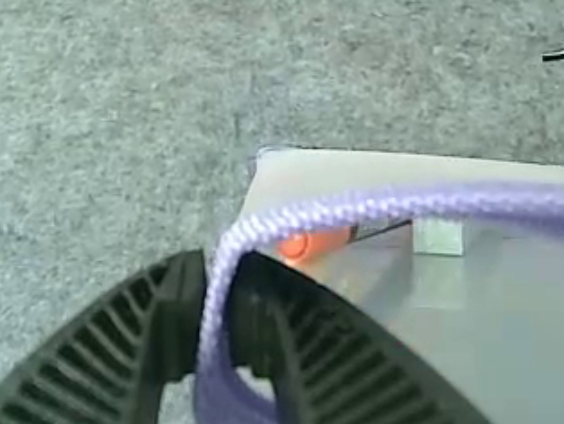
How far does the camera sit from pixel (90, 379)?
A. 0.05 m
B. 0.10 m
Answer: B
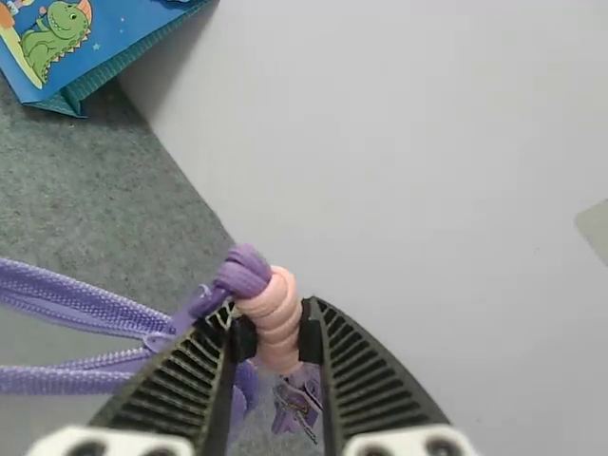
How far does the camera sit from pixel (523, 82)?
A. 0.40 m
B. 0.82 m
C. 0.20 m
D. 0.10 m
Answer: A
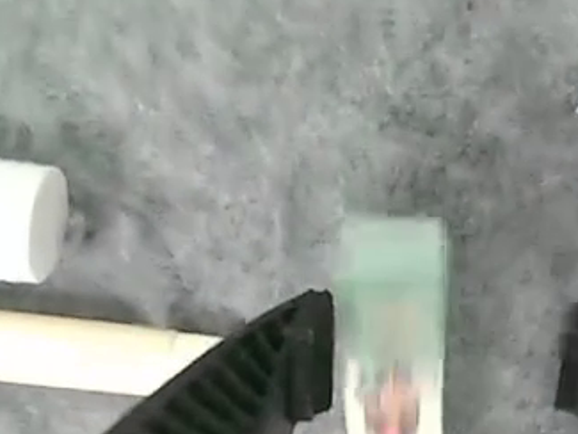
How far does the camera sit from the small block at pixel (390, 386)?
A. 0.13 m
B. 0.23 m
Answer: A
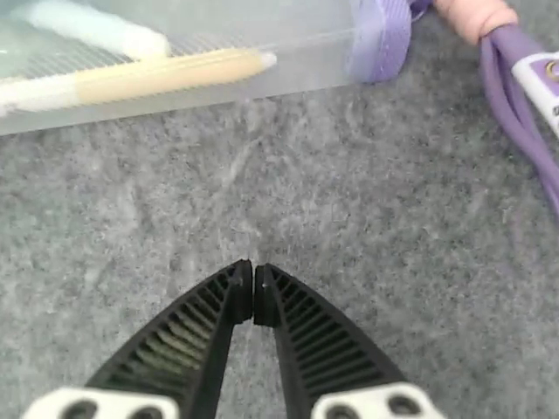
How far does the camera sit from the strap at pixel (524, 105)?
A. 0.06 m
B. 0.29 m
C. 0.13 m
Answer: C
